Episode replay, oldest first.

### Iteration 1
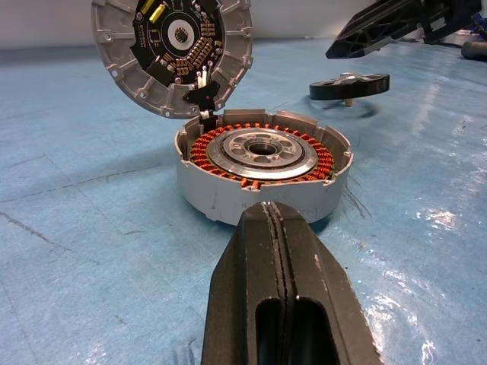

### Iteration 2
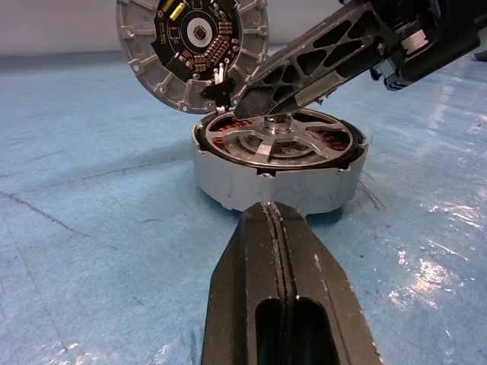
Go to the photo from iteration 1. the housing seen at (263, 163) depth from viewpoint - 15.9cm.

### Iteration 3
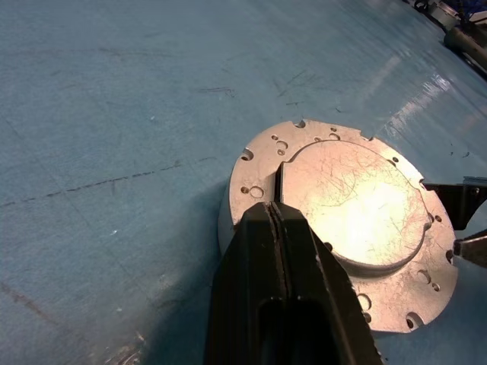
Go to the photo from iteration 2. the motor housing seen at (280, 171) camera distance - 13.7cm.
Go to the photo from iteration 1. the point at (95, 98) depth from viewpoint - 30.1cm.
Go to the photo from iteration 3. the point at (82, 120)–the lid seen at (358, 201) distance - 13.4cm.
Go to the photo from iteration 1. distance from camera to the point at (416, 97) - 38.4cm.
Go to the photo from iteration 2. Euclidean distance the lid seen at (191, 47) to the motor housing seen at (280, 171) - 10.0cm.
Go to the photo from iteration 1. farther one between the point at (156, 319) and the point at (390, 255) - The point at (390, 255).
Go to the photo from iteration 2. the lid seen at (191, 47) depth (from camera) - 18.0cm.
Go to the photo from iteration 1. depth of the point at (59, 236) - 14.4cm.
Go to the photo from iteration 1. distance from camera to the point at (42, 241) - 14.1cm.
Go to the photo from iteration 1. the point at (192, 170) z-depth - 14.5cm.
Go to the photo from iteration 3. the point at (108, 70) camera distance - 17.7cm.
